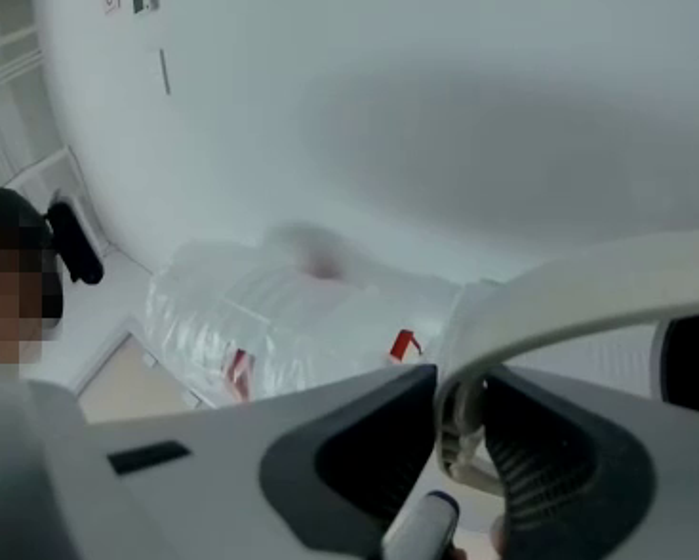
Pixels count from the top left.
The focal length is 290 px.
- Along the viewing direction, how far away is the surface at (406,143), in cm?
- The surface at (406,143) sits about 29.1cm away.
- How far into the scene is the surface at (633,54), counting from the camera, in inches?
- Approximately 4.2in.
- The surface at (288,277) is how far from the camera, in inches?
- It's 18.2in away.
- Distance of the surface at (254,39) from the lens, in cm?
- Looks like 30.5cm.
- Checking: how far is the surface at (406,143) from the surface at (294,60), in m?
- It's about 0.173m.
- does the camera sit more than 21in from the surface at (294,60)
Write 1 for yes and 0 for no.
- 0
